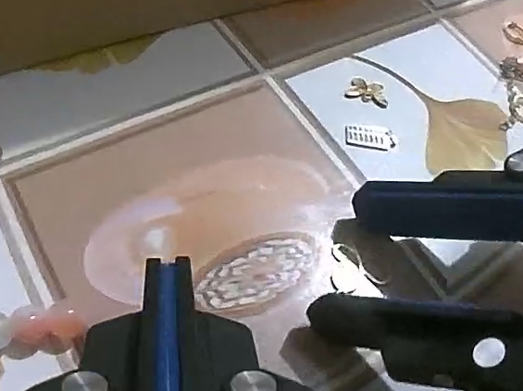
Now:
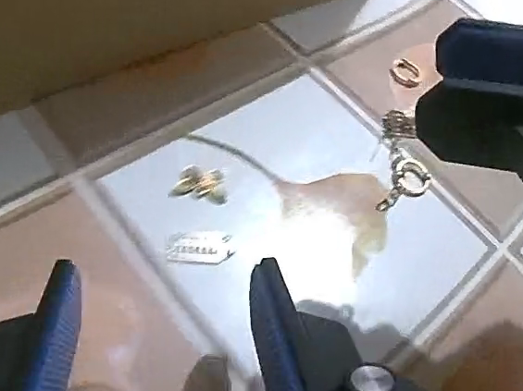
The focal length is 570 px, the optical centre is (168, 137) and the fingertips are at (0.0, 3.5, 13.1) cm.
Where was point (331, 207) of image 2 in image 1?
[467, 122]
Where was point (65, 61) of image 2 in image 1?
out of view
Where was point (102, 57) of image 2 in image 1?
out of view
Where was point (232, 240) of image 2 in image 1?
[394, 134]
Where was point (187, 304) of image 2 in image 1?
[364, 177]
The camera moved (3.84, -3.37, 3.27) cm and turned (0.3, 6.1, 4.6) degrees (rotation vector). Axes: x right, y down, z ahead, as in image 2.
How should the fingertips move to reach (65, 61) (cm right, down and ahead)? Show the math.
Match in image 1: out of view, so can't triangulate
Estimated depth ≈ 17.7 cm
Right of the camera = (x − centre x) × depth ÷ focal length = (65 − 168) × 17.7 ÷ 570 = -3.2 cm
Down from the camera = (y − centre y) × depth ÷ focal length = (61 − 137) × 17.7 ÷ 570 = -2.4 cm
From the fingertips = (right, down, depth) − fingertips = (-3.2, -2.4, 17.7) − (0.0, 3.5, 13.1) = (-3.2, -5.9, 4.6) cm
Between the fingers? no
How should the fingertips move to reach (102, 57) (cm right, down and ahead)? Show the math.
Match in image 1: out of view, so can't triangulate
Estimated depth ≈ 18.5 cm
Right of the camera = (x − centre x) × depth ÷ focal length = (102 − 168) × 18.5 ÷ 570 = -2.1 cm
Down from the camera = (y − centre y) × depth ÷ focal length = (57 − 137) × 18.5 ÷ 570 = -2.6 cm
From the fingertips = (right, down, depth) − fingertips = (-2.1, -2.6, 18.5) − (0.0, 3.5, 13.1) = (-2.1, -6.1, 5.4) cm
Between the fingers? no
